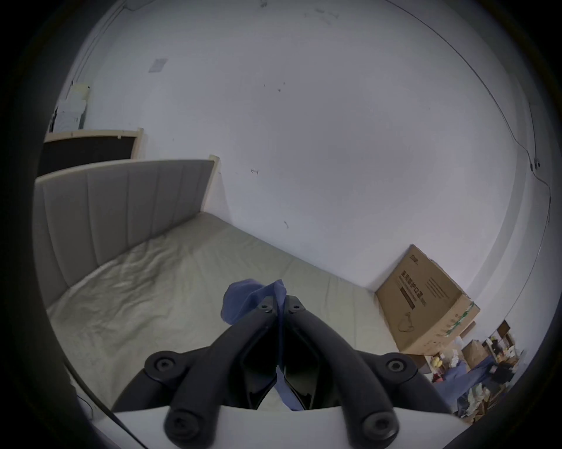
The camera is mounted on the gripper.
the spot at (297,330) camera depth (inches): 2.9
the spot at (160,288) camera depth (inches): 18.3
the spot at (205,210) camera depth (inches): 44.6
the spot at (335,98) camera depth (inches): 30.8
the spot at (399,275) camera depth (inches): 39.6
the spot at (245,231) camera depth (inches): 45.0
